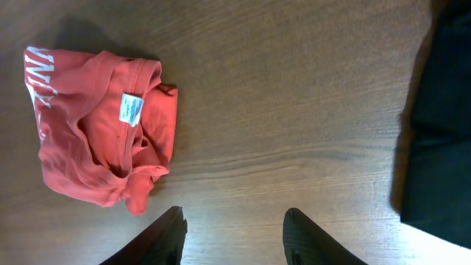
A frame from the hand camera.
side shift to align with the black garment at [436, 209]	right: 19 cm
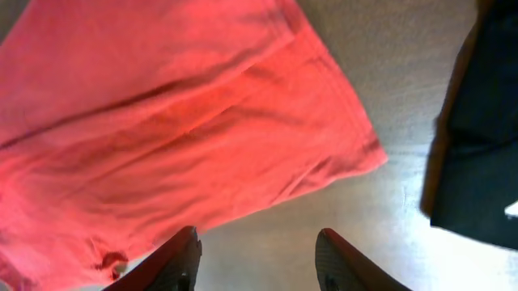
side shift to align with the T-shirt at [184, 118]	left: 8 cm
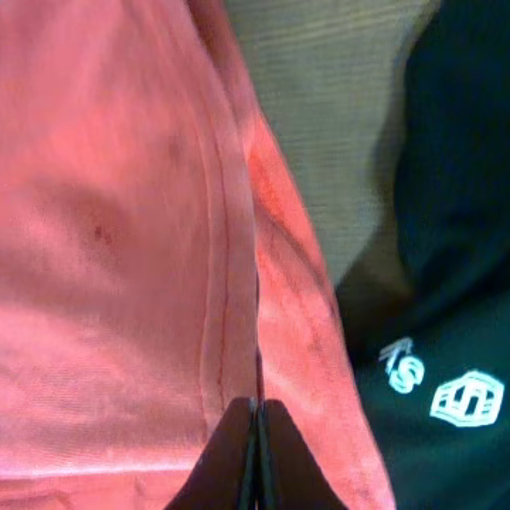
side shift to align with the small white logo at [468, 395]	right: 7 cm
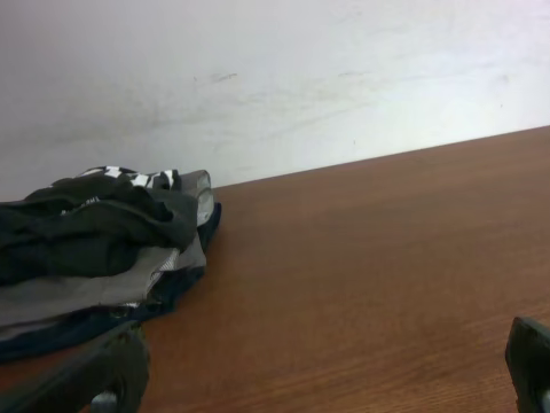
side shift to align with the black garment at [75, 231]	left: 22 cm
